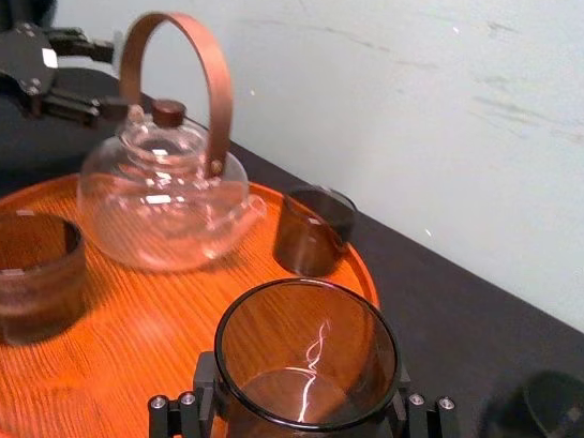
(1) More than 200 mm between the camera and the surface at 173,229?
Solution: yep
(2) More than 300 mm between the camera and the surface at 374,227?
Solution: yep
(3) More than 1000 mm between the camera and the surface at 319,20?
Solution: nope
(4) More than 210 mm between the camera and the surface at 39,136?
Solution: yep
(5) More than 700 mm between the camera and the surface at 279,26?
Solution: nope
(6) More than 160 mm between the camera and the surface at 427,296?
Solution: yep
